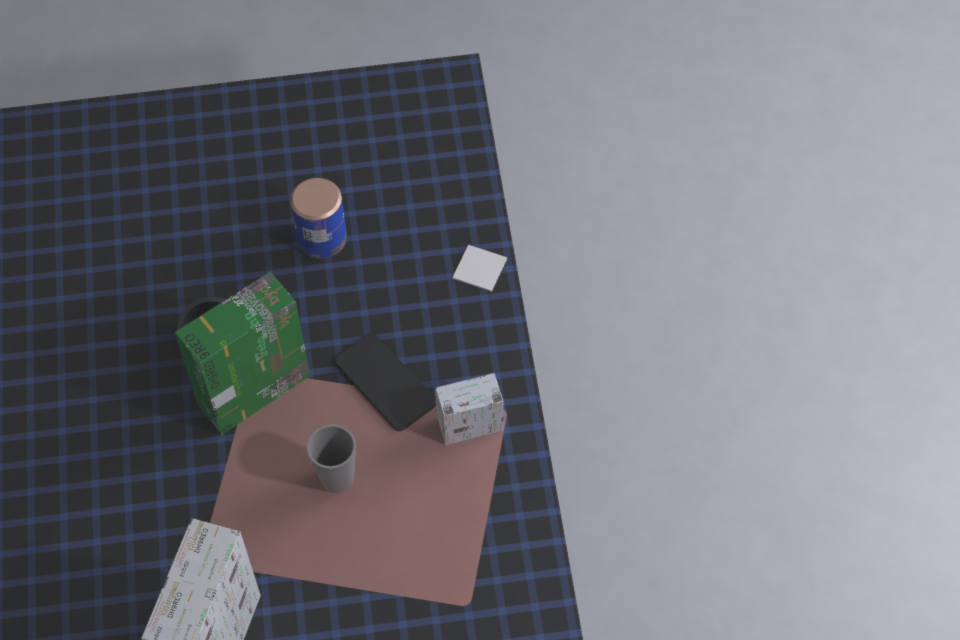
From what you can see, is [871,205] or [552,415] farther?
[871,205]

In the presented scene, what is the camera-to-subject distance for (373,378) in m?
2.485

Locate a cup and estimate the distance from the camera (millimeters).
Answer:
[333,457], 2406 millimeters

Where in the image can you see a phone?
[385, 382]

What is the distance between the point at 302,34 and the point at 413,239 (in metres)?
1.148

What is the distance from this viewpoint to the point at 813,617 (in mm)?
2958

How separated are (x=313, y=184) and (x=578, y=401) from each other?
33.11 inches

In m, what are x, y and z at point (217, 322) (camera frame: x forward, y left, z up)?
(2.305, 0.347, -0.003)

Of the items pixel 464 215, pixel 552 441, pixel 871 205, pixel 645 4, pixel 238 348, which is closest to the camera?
pixel 238 348

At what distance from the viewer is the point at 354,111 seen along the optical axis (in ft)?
8.994

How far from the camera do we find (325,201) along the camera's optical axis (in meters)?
2.520

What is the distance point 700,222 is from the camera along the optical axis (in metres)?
3.374

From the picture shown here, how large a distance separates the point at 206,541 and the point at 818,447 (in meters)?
1.362

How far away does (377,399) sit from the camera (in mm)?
2468

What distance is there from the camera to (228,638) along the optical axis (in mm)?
2217

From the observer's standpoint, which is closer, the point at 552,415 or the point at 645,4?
the point at 552,415

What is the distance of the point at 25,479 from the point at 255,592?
383 mm

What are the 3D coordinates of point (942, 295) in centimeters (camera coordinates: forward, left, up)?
(328.3, -87.1, 4.6)

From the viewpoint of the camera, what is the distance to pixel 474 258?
8.508 ft
